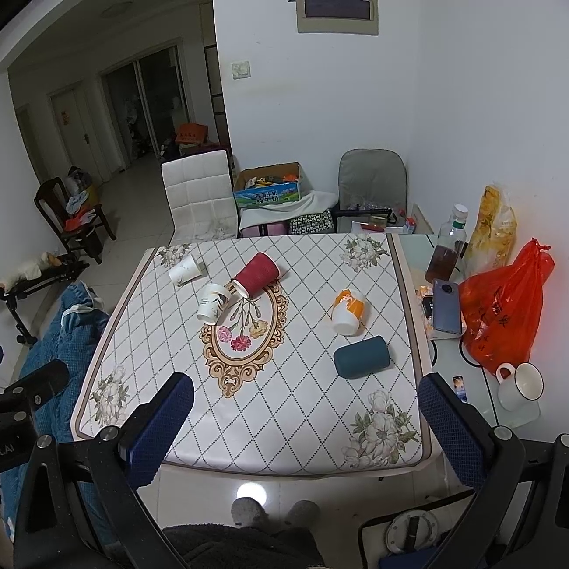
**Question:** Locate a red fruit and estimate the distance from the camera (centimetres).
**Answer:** I don't see the red fruit anywhere in the frame.

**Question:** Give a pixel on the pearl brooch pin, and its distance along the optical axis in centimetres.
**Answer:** I'd need a view that shows the pearl brooch pin, and this one doesn't.

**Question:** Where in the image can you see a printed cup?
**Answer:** column 212, row 304

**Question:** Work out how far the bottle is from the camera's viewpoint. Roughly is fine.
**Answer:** ~69 centimeters

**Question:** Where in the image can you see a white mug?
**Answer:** column 519, row 385

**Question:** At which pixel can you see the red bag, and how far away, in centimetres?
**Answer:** column 504, row 311, 51 centimeters

